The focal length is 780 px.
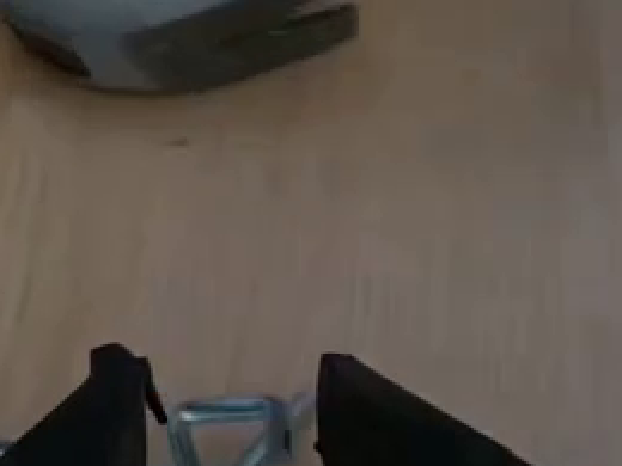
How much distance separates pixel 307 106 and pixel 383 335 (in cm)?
5.3

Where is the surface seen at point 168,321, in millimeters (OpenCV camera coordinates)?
(-29, 18, 152)

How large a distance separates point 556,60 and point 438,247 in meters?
0.046

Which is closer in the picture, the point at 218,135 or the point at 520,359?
the point at 520,359

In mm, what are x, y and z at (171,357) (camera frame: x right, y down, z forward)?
(-27, 24, 149)

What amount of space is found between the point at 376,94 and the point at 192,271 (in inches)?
2.10

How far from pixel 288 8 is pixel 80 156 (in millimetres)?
57

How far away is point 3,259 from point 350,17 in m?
0.092

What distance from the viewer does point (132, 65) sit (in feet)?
0.549

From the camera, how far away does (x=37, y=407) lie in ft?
0.485

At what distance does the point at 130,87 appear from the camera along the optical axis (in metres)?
0.174

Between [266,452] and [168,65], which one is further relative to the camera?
[168,65]

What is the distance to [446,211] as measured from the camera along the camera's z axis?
0.506 ft

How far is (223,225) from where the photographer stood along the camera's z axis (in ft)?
0.524

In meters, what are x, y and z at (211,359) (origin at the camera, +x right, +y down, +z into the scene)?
(-0.019, 0.024, 0.148)

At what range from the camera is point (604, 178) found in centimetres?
15.3

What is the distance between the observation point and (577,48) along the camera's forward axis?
16.5cm

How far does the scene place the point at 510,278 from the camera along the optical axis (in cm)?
14.7

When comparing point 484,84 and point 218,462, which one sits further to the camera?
point 484,84

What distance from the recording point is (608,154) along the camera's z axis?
155 mm

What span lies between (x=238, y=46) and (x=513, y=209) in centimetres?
6.5
